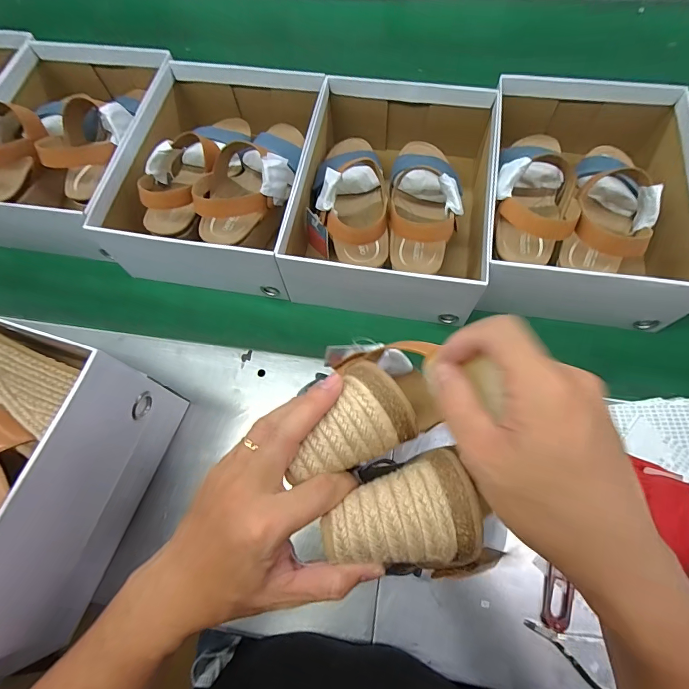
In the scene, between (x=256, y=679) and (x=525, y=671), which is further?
(x=525, y=671)

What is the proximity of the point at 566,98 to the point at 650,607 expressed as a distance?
60.5cm

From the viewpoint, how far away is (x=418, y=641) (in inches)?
14.85

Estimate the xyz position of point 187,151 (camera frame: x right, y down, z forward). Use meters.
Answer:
(-0.226, -0.278, 0.560)

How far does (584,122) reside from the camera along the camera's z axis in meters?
0.555

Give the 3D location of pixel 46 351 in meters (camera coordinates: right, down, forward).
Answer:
(-0.256, 0.006, 0.334)

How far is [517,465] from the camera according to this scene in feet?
0.566

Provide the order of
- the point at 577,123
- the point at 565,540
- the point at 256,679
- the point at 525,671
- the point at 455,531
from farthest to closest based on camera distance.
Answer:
the point at 577,123
the point at 525,671
the point at 256,679
the point at 455,531
the point at 565,540

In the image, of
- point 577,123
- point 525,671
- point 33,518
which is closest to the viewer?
point 33,518

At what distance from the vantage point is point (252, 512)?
205mm

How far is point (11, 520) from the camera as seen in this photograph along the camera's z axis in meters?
0.244

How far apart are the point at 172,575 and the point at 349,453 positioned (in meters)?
0.119

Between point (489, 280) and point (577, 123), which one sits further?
point (577, 123)

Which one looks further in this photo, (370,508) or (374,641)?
(374,641)

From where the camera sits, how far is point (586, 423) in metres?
0.166

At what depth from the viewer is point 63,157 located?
50.7 centimetres

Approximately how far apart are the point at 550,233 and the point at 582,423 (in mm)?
319

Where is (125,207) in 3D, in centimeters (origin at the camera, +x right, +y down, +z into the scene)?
(-28.7, -17.9, 51.1)

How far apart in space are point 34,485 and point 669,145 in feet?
2.529

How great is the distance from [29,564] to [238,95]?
24.36 inches

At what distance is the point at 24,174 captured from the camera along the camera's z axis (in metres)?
0.523

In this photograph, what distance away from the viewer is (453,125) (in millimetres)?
566

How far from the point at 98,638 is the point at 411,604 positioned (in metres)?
0.282
